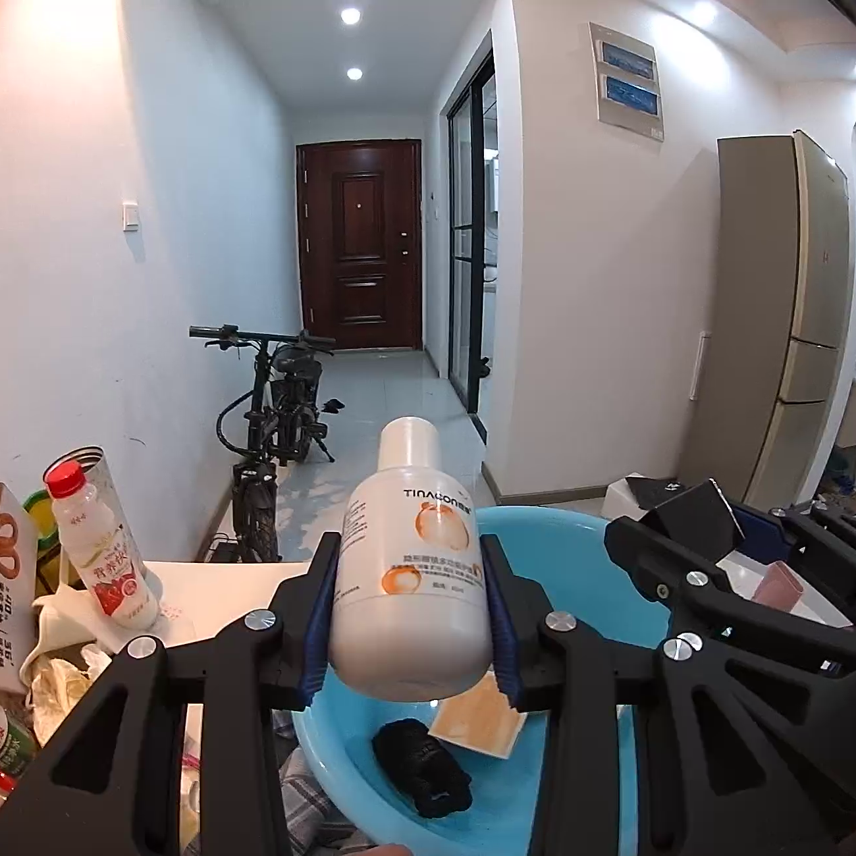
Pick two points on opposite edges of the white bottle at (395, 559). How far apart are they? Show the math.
Real size ≈ 3.4 cm
Edges: (340, 559), (481, 559)
Apparent size = 481 - 340 = 141 px
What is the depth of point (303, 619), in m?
0.08
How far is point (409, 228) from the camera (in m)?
3.43
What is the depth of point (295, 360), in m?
1.59
